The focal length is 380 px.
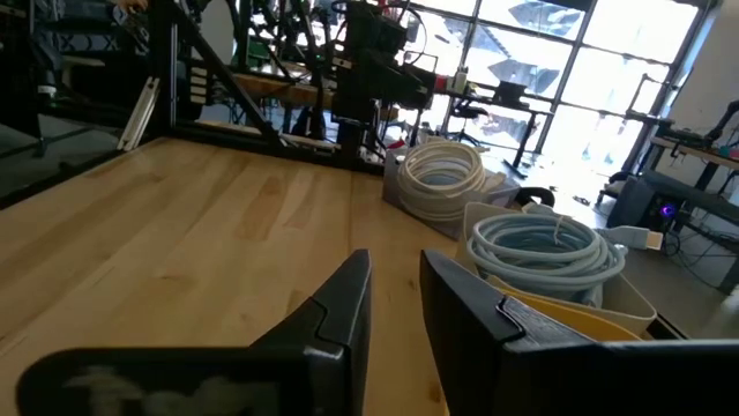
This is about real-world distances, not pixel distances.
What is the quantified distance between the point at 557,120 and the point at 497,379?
5.304m

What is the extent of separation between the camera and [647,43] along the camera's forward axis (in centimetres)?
422.5

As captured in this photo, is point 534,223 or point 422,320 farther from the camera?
point 534,223

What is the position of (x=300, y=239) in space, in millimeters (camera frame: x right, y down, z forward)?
(-82, 41, 461)

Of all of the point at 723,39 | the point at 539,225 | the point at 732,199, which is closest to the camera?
the point at 539,225

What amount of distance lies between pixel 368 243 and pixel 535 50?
15.992 feet

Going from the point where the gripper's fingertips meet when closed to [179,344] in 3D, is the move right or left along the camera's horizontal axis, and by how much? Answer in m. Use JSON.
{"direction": "left", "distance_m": 0.153}

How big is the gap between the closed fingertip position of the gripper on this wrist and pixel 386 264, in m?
0.345

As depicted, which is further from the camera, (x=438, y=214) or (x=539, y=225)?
(x=438, y=214)

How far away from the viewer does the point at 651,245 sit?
35.6 cm

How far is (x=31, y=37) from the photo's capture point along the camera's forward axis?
2.396ft

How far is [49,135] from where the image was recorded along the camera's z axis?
63.8cm

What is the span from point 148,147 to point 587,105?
16.719 feet

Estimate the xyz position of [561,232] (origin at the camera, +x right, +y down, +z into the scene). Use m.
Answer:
(0.210, 0.029, 0.401)

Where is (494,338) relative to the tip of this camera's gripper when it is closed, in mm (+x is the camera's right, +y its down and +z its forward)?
(11, 4, -46)

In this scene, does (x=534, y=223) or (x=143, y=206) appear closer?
(x=534, y=223)

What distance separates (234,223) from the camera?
46.4cm

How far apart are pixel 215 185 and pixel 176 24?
31.9 cm

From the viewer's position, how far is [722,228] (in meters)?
3.018

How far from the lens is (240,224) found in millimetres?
463

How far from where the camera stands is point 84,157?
1.832ft

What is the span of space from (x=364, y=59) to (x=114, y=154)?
42.0 centimetres

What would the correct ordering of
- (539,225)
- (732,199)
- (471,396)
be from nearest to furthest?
(471,396) → (539,225) → (732,199)

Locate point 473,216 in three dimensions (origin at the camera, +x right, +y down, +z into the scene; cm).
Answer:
(13.4, 1.3, 47.0)

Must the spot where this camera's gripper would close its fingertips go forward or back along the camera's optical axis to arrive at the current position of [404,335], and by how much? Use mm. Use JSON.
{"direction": "forward", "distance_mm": 232}

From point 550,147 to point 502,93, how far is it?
959 mm

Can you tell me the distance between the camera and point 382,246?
487 millimetres
